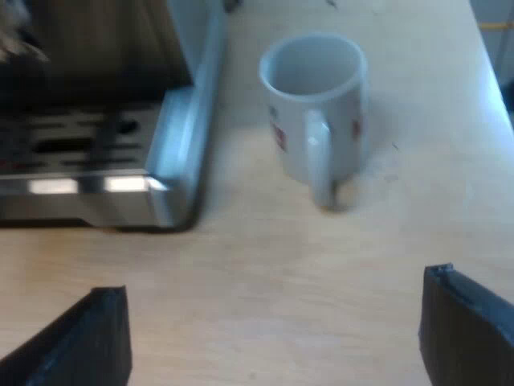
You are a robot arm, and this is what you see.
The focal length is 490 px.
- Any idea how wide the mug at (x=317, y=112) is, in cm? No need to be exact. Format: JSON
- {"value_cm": 8}
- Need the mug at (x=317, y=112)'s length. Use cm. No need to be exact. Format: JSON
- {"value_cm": 14}
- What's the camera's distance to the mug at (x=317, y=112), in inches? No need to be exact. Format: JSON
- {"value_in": 14}
